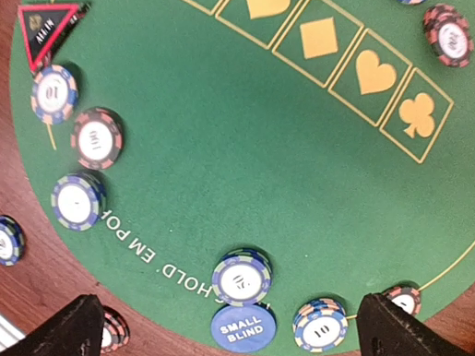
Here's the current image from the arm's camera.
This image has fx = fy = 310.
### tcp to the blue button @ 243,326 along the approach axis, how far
0.076 m

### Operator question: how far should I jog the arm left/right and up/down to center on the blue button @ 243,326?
Right by 0.011 m and down by 0.116 m

